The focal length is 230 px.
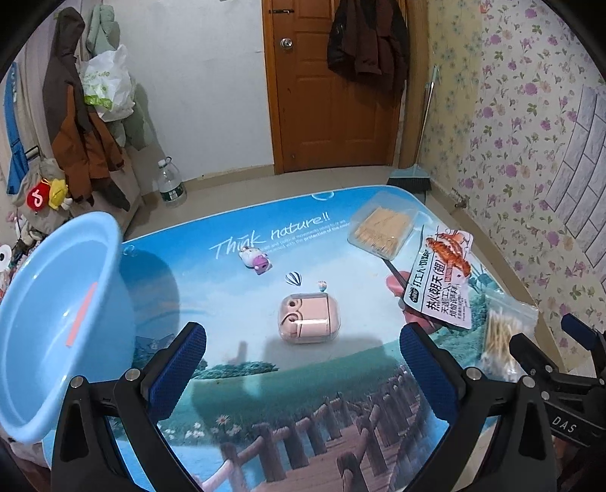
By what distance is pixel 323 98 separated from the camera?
1228 millimetres

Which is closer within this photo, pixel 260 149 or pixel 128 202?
pixel 128 202

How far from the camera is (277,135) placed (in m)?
1.361

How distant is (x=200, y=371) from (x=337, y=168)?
5.516ft

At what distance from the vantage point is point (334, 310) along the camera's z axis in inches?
7.03

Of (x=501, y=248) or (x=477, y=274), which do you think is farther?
(x=501, y=248)

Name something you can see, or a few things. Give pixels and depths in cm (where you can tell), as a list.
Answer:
- table [265,363]: 17.3 cm
- pink earbud case [309,319]: 17.1 cm
- blue basin [57,326]

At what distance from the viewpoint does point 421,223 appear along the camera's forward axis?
29.4 centimetres

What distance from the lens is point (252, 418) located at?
0.140 m

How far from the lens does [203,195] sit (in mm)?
1440

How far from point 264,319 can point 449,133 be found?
149.4 cm

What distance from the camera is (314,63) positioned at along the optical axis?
104.4 centimetres

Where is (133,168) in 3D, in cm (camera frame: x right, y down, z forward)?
(-119.2, -62.0, 123.2)

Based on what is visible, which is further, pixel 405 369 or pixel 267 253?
pixel 267 253

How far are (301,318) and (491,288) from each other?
0.228 m

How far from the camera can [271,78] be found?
1077mm

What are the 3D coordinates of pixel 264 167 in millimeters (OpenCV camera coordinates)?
(-259, -616, 1513)

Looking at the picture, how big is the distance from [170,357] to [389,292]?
200mm
